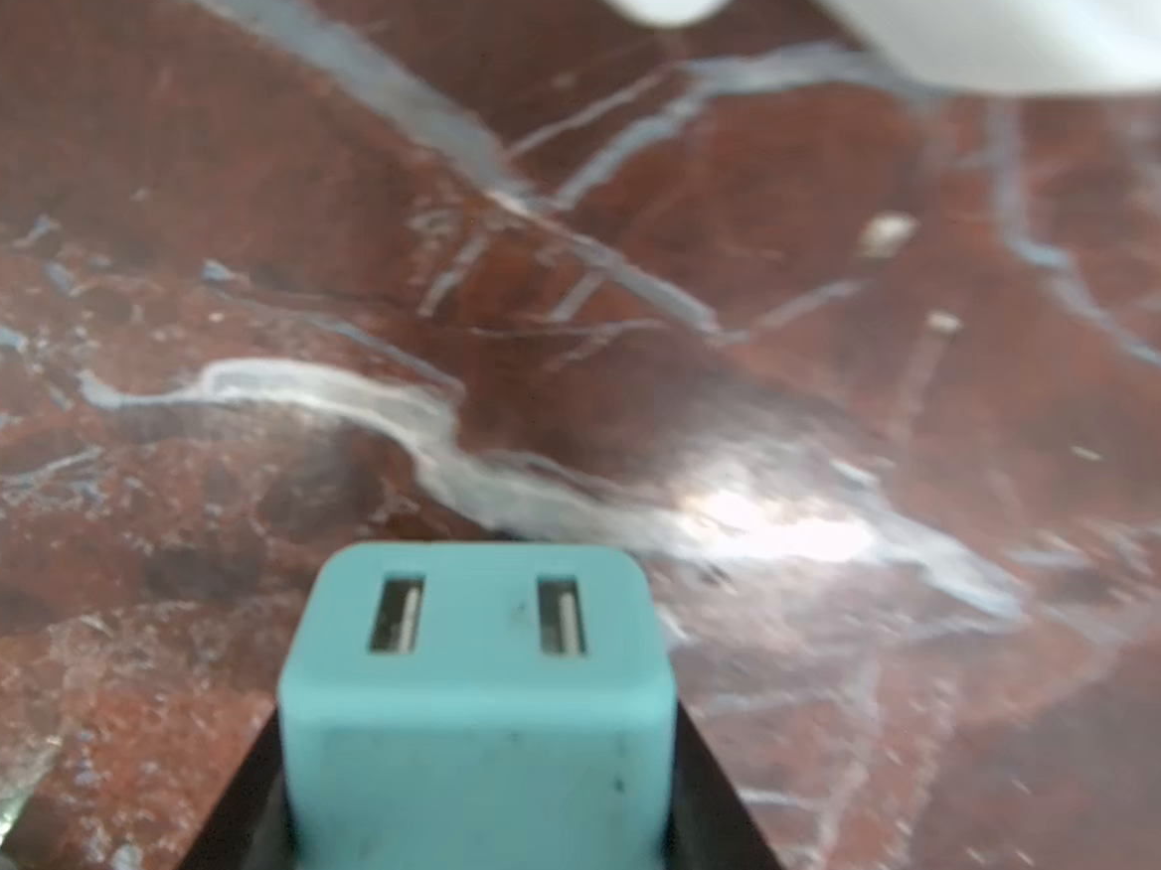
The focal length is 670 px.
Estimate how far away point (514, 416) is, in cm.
8.4
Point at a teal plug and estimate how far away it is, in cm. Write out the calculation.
Location: (478, 677)
Edge pixels: (282, 741), (673, 741)
Apparent size = 673 - 282 = 391 px
True size ≈ 3.8 cm
Depth = focal length * true size / apparent size = 670 * 3.8 / 391 = 6.5 cm
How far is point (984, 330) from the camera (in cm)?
7.9
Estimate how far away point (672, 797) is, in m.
0.07
